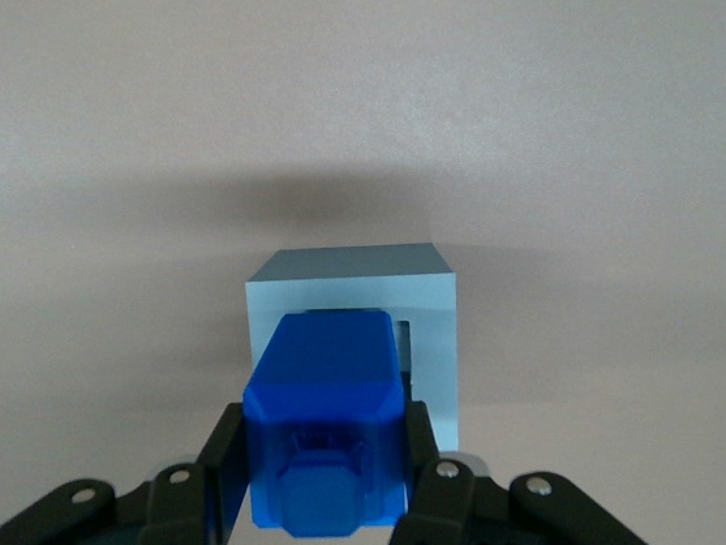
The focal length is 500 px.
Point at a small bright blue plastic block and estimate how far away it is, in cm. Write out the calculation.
Location: (325, 421)
Opposite edges: (247, 426), (405, 421)
Apparent size = sqrt((405 - 247)**2 + (426 - 421)**2) = 158 px
True size ~ 4.4 cm
Depth = focal length * true size / apparent size = 500 * 4.4 / 158 = 13.9 cm
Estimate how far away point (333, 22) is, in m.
0.28
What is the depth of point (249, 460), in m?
0.14
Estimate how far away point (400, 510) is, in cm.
14.3
